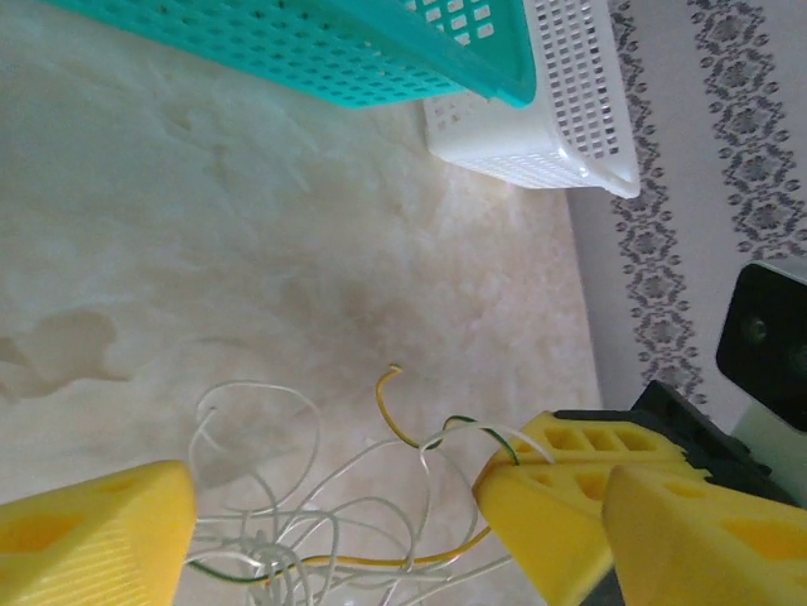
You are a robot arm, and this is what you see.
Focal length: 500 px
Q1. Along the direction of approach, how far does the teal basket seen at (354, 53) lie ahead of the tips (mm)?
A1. 167 millimetres from the fingertips.

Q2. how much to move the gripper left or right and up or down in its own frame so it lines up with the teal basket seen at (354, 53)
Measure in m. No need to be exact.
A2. It's 0.02 metres to the left and 0.08 metres up in the gripper's frame.

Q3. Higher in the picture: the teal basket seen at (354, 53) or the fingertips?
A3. In the picture, the teal basket seen at (354, 53) appears higher than the fingertips.

